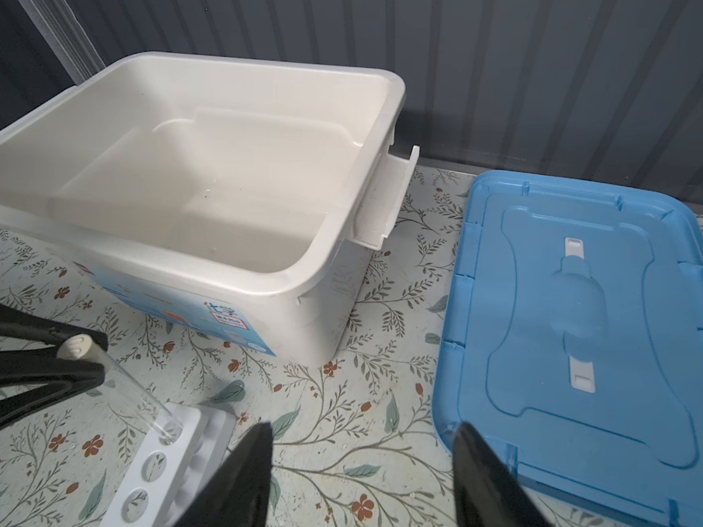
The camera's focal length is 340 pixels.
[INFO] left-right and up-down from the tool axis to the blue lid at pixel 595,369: 20.9 centimetres right, 13.6 centimetres down
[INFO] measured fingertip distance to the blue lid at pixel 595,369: 29.3 centimetres
